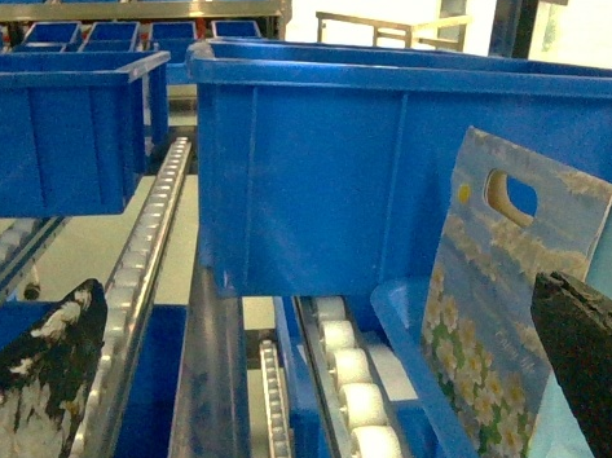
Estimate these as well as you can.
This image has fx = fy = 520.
Prompt: What's the lateral misalignment of the conveyor rollers relative to the jaws, in cm?
Response: 3.5 cm right

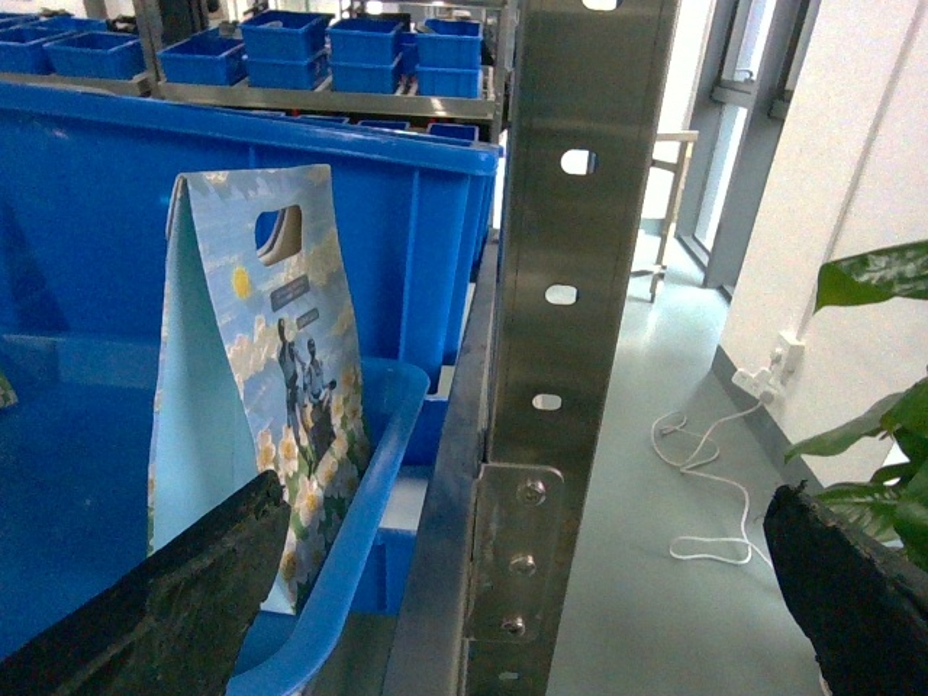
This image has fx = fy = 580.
Prompt: What's the lateral misalignment of the perforated steel post seen at (558, 363) relative to the jaws, in cm?
Response: 2.2 cm right

